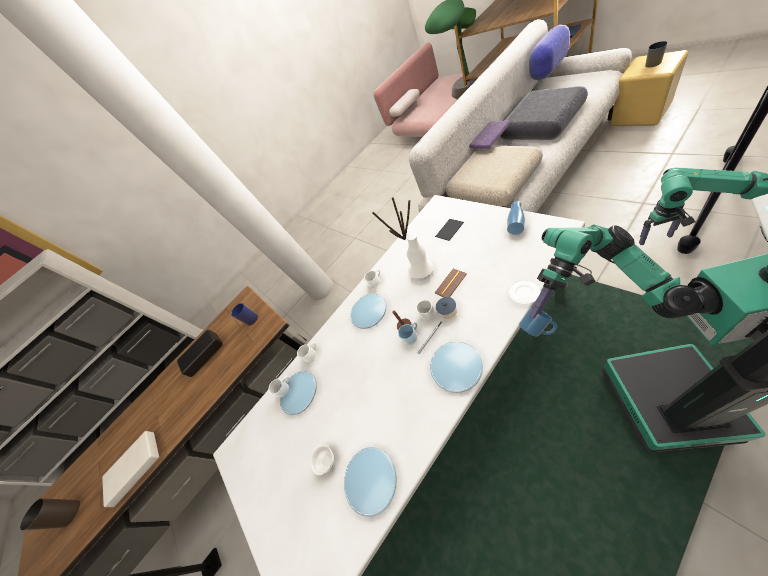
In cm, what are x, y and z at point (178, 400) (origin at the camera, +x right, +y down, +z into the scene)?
(-137.0, 75.0, 188.5)

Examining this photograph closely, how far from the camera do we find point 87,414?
260.0 centimetres

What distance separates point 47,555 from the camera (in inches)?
62.65

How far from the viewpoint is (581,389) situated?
1723 millimetres

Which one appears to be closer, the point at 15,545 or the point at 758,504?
the point at 758,504

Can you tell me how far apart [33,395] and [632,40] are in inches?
274.94

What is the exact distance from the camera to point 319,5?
372.6cm

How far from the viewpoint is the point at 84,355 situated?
2.44 m

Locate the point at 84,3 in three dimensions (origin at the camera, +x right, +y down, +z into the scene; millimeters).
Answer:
(-2647, -2515, 2499)

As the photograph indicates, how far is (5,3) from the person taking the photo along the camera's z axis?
4.285 ft

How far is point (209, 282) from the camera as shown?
13.164 ft

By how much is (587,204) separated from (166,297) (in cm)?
488.1

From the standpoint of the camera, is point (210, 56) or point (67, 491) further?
point (210, 56)

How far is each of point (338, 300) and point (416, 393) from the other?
6.046ft

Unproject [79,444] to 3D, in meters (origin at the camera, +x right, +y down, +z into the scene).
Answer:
(-2.834, 1.457, 2.632)

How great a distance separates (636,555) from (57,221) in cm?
506.3

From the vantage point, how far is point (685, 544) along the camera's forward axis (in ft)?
4.11

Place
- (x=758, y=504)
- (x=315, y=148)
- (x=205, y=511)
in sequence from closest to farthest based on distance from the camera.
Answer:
1. (x=758, y=504)
2. (x=205, y=511)
3. (x=315, y=148)

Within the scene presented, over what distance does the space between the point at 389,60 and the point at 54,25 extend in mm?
4470

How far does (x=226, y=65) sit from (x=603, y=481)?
5020 millimetres

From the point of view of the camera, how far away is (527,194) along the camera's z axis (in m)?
2.21

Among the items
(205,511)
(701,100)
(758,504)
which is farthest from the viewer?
(701,100)

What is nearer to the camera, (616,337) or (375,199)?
(616,337)
